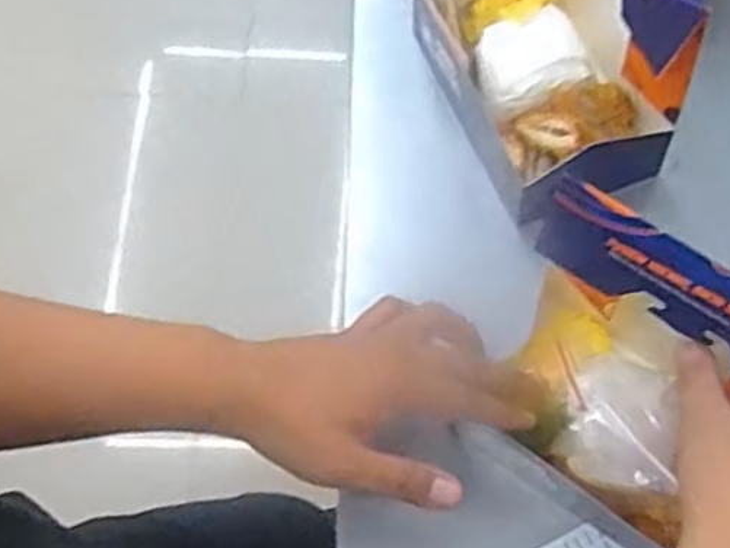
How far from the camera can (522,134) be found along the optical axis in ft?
2.057

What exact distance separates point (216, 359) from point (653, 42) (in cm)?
29.9

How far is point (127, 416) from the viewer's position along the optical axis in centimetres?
47.6

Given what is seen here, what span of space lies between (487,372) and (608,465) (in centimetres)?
8.6

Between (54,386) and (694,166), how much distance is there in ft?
1.444

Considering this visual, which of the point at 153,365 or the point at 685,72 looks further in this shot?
the point at 685,72

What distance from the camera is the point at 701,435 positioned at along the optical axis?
0.419 meters

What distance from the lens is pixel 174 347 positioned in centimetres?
47.2

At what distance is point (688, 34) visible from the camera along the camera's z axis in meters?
0.525

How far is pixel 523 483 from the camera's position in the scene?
56.0 cm

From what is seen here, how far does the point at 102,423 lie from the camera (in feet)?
1.563

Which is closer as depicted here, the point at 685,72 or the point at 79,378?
the point at 79,378

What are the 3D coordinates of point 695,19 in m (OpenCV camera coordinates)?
(0.182, -0.138, 0.521)

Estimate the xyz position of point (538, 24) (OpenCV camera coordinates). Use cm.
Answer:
(12.1, -16.8, 66.4)

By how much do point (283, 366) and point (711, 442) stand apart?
21.2cm

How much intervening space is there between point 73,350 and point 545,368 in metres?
0.260

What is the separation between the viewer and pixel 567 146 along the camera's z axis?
599 millimetres

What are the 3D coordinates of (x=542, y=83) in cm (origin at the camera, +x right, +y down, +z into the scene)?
(11.8, -12.2, 63.1)

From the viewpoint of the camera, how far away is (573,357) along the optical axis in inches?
22.31

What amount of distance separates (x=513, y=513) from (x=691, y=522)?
0.182 meters
